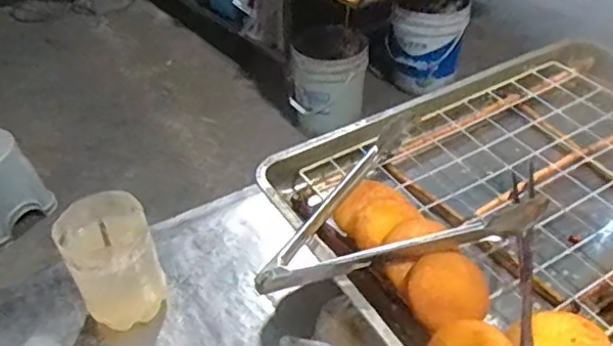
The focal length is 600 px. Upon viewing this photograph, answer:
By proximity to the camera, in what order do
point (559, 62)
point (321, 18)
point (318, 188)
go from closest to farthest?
point (318, 188)
point (559, 62)
point (321, 18)

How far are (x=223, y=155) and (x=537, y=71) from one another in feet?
5.08

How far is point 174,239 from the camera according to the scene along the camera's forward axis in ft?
2.62

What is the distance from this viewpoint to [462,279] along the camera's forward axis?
1.844 ft

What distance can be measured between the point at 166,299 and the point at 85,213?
142 millimetres

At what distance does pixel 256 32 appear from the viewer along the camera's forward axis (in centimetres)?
238.3

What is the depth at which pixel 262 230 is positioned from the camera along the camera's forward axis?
2.658 feet

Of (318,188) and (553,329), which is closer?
(553,329)

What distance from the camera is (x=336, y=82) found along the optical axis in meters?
2.12

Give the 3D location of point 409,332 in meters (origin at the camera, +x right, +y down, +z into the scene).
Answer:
(0.102, 0.158, 0.597)

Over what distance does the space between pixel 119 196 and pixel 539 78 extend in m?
0.60

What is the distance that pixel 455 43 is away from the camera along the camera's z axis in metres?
2.27

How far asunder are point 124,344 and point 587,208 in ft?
1.85

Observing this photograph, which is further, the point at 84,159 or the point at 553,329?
the point at 84,159

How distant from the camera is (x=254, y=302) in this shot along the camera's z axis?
71.7cm

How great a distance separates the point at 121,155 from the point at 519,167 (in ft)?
5.83

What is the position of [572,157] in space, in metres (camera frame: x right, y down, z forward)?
(0.331, -0.020, 0.753)

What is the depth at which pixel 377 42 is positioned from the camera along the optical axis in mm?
2275

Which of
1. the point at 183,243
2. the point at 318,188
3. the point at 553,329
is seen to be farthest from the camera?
the point at 183,243

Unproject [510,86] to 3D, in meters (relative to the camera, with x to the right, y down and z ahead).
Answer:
(0.288, -0.122, 0.855)

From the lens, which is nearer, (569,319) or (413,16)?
(569,319)

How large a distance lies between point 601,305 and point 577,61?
42.5 cm

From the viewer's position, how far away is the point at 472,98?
841mm
